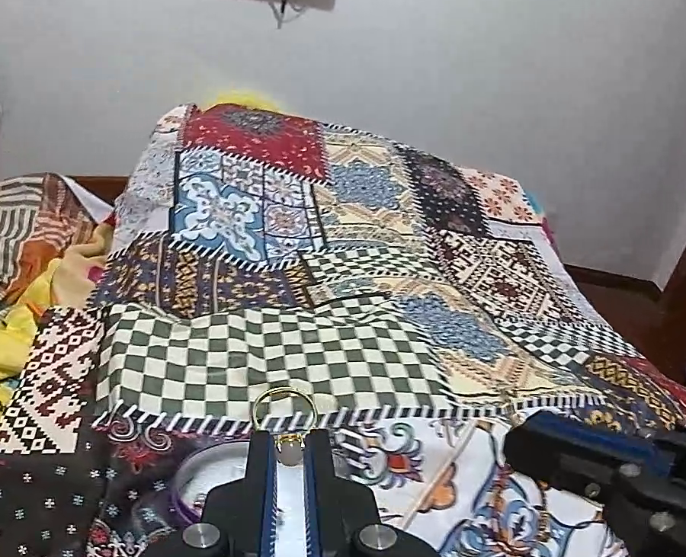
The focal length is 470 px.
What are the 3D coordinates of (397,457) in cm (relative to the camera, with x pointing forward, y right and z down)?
(28.9, 3.7, 11.5)

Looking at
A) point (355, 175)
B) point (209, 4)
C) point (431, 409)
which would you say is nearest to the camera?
point (431, 409)

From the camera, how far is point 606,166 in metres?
1.718

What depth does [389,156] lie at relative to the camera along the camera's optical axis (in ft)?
2.733

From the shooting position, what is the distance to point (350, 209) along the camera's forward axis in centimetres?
70.9

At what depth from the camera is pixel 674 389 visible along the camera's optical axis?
0.395m

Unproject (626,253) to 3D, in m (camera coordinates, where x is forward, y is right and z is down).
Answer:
(1.999, 1.398, -0.157)

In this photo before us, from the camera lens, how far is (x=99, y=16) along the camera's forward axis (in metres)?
1.153

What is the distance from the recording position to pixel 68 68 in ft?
3.988

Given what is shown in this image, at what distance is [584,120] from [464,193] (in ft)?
3.784

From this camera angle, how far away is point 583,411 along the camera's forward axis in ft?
1.163

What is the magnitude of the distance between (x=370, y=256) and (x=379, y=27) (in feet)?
3.456

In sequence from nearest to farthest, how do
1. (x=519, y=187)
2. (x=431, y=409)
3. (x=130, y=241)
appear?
1. (x=431, y=409)
2. (x=130, y=241)
3. (x=519, y=187)

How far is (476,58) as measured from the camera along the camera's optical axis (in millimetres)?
1428

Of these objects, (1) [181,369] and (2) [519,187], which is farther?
(2) [519,187]

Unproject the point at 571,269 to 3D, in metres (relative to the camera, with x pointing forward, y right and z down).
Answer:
(1.989, 1.058, -0.063)

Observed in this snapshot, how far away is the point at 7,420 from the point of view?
24.7cm

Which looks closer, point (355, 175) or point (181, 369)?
point (181, 369)

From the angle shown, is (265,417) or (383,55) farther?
(383,55)

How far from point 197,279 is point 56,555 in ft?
1.182

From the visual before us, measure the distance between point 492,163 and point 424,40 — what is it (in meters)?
0.530

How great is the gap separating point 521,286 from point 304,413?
0.514m

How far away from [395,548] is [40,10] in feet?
5.453
